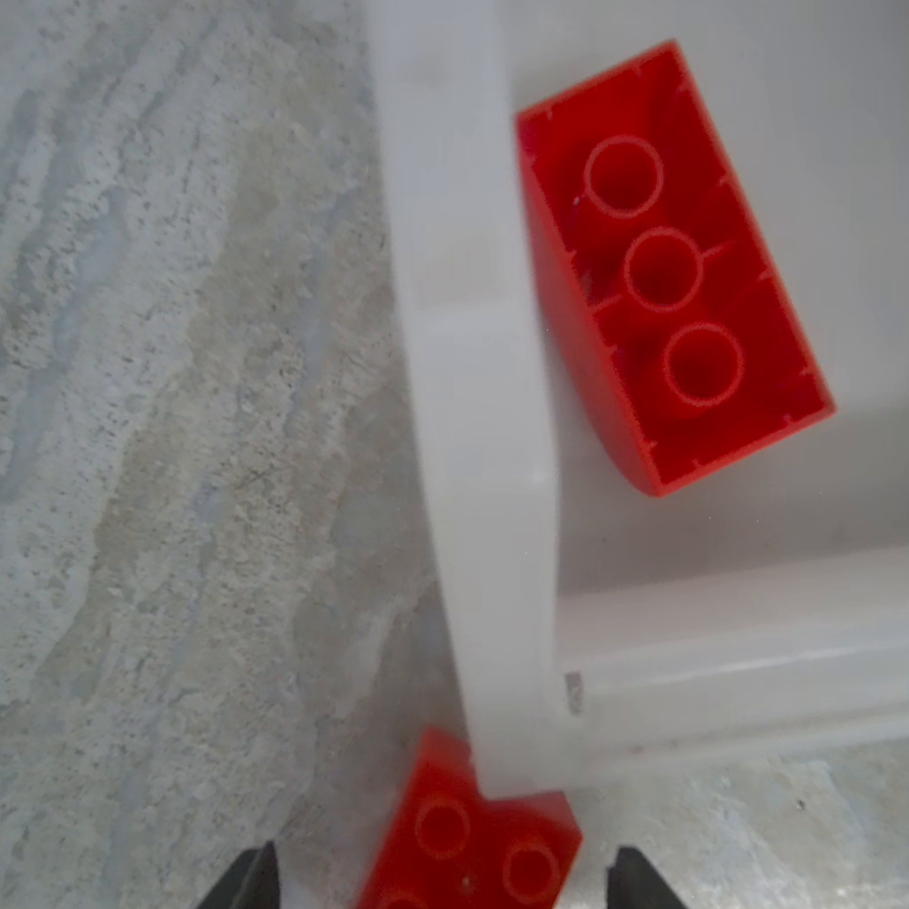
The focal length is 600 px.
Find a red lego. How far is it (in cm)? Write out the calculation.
Position in the image: (669, 314)
Edges: (571, 89), (734, 460)
Size in pixels = √((734 − 571)² + (460 − 89)²) = 405 px
Physical size ≈ 6.3 cm
Depth = focal length × physical size / size in pixels = 600 × 6.3 / 405 = 9.3 cm
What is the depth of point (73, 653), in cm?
12.6
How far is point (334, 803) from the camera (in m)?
0.12
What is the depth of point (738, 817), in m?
0.12
